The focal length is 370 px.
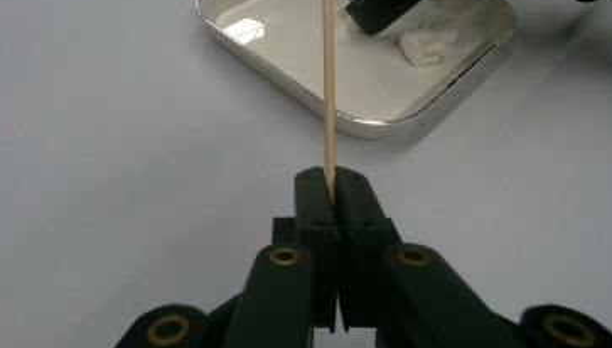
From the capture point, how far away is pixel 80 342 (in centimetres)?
12.1

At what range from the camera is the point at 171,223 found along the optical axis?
0.148m

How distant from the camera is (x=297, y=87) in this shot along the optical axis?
0.174m

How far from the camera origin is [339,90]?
0.198 metres

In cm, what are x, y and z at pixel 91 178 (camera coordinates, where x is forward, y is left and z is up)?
(15.8, 9.5, -0.2)

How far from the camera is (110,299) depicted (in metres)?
0.129

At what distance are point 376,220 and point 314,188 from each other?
0.021 m

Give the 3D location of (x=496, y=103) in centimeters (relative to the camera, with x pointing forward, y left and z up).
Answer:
(20.3, -10.3, 3.8)

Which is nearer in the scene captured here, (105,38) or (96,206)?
(96,206)

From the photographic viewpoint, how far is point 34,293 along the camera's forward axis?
0.422ft

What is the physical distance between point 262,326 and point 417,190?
12.7 cm

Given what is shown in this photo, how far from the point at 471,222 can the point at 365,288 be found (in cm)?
10.2

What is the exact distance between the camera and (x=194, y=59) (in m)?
0.207

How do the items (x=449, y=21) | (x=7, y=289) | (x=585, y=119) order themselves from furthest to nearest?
(x=449, y=21) > (x=585, y=119) > (x=7, y=289)

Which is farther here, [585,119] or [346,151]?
[585,119]

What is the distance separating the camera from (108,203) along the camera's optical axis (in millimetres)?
151

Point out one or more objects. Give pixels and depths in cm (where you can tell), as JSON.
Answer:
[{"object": "tray", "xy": [371, 127], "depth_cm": 16.6}, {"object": "thin wooden skewer", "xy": [329, 76]}]

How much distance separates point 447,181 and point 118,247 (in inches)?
5.68
